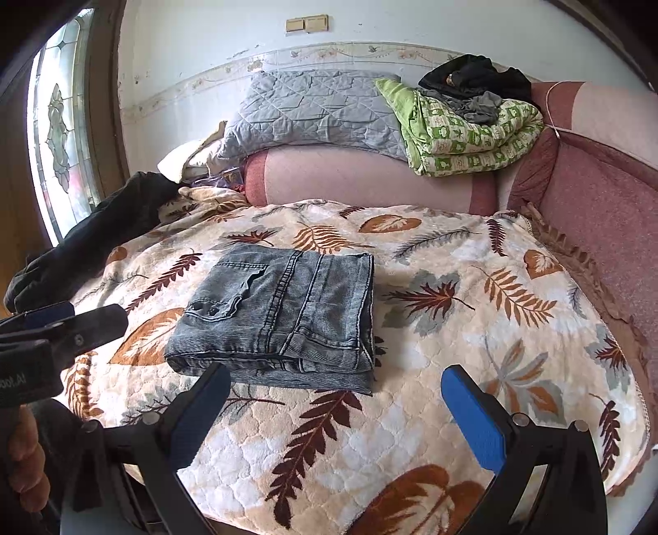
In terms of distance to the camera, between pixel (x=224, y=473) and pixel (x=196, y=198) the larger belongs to pixel (x=196, y=198).
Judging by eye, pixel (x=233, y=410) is 21.8 centimetres from the camera.
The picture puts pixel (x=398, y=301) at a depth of 34.7 centimetres.
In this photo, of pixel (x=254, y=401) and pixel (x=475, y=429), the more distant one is pixel (x=254, y=401).
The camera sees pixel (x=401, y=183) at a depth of 64.7 centimetres.
